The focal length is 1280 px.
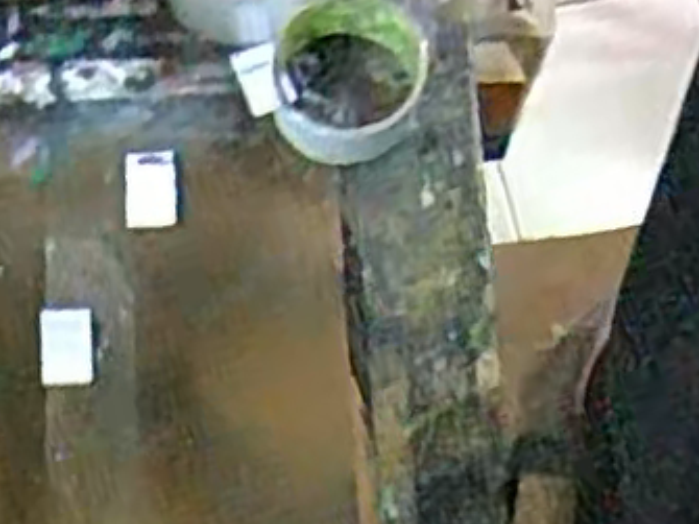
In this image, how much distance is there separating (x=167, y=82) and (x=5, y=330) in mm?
171

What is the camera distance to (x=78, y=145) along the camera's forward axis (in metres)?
0.735

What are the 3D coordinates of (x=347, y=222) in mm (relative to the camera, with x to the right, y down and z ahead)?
(-1, -22, 721)

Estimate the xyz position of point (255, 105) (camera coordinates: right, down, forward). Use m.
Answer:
(-0.054, -0.090, 0.738)

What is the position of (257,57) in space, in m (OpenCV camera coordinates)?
(-0.053, -0.117, 0.737)

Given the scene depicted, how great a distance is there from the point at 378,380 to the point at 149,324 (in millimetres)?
129

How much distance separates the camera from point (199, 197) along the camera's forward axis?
71.7 cm

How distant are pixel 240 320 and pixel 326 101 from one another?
0.136 m

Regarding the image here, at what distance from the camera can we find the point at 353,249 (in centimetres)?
71.6

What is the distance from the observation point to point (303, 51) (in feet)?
2.434

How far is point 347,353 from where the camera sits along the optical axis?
0.699 meters

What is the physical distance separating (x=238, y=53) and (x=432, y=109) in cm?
11.5

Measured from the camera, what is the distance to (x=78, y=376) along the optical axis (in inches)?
27.19

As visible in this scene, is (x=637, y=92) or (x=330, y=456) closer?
(x=330, y=456)

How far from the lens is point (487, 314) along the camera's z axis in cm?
70.5

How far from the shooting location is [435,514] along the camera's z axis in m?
0.678

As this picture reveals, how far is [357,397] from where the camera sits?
0.693 m

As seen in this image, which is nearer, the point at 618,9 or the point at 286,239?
the point at 286,239

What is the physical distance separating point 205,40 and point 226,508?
26.8 centimetres

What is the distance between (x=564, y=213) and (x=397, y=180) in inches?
49.28

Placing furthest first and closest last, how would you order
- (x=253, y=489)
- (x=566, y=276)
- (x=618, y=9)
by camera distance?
(x=618, y=9) → (x=566, y=276) → (x=253, y=489)

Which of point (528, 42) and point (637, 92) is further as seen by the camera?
point (637, 92)

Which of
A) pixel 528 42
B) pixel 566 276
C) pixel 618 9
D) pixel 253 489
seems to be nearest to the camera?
pixel 253 489
